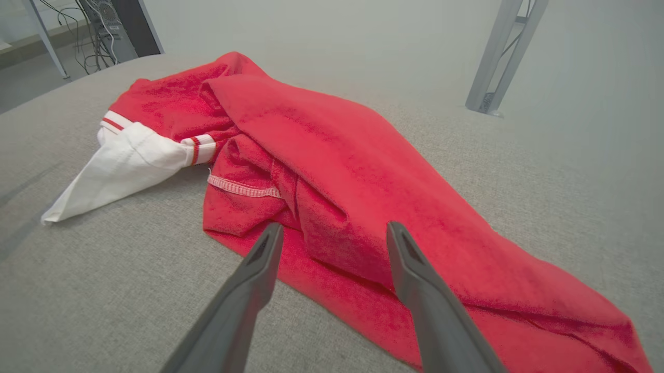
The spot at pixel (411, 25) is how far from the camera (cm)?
~51.9 cm
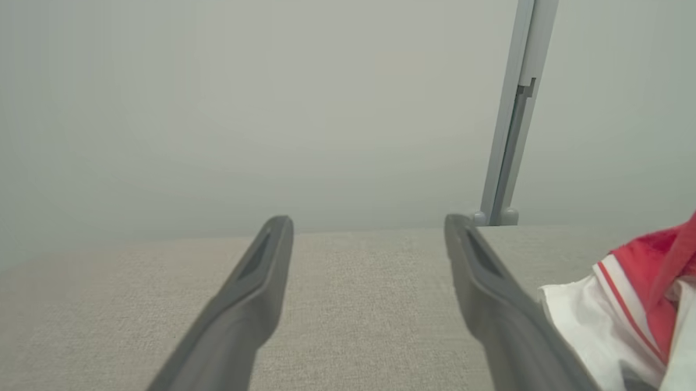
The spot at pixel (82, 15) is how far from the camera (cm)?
~55.0 cm
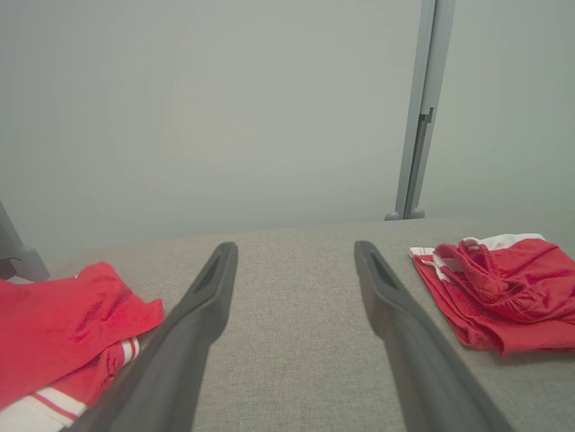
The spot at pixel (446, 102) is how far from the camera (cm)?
~68.3 cm
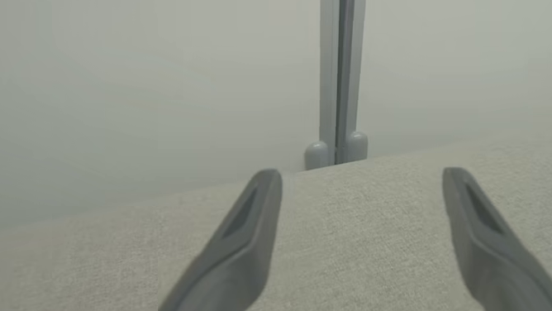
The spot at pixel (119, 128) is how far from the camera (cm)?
~56.7 cm
